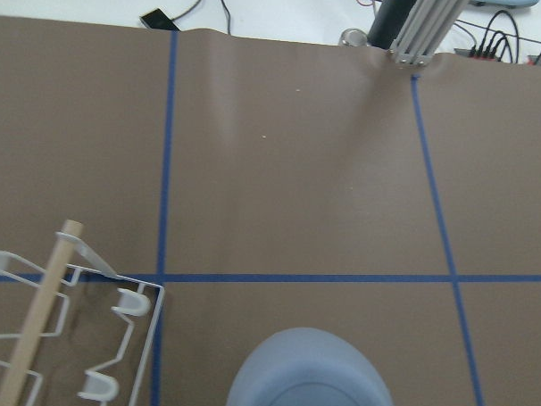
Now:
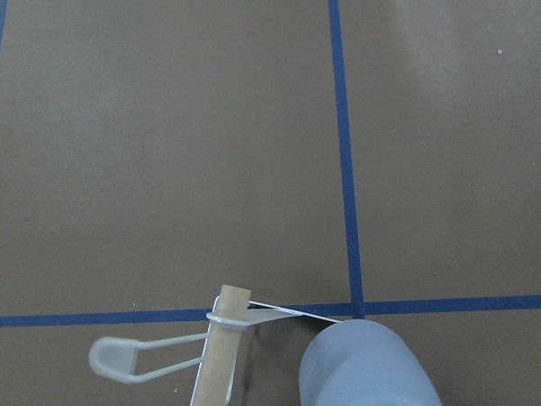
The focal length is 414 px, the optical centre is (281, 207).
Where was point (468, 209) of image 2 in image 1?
[234, 222]
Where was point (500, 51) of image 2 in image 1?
[264, 136]
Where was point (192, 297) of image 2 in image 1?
[39, 265]
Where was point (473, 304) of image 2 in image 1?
[229, 277]
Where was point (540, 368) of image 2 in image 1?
[260, 314]
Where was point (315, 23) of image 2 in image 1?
[159, 96]
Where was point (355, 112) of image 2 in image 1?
[176, 156]
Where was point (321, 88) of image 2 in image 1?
[156, 138]
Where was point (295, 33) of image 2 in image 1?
[144, 99]
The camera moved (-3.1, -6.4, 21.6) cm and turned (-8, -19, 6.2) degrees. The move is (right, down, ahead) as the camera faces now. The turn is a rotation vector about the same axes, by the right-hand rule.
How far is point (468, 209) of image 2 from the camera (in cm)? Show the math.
Match in image 1: (234, 222)
Lens distortion: small
Without the rotation = (234, 222) rotated by (8, 19, -6.2) degrees = (372, 161)
Shift in x = 372 − 468 = -96 px
Pixels from centre = 372 − 281 = 91 px
Depth = (focal length × move right − pixels from centre × move ahead) ÷ shift = (414 × (-3.1) − 91 × 21.6) ÷ (-96) = (-1283.4 − 1965.6) ÷ (-96) = -3249 ÷ (-96) = 33.8 cm
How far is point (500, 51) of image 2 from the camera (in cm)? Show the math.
Match in image 1: (264, 136)
Lens distortion: small
Without the rotation = (264, 136) rotated by (8, 19, -6.2) degrees = (395, 65)
Shift in x = 395 − 500 = -105 px
Pixels from centre = 395 − 281 = 114 px
Depth = (focal length × move right − pixels from centre × move ahead) ÷ shift = (414 × (-3.1) − 114 × 21.6) ÷ (-105) = (-1283.4 − 2462.4) ÷ (-105) = -3745.8 ÷ (-105) = 35.7 cm
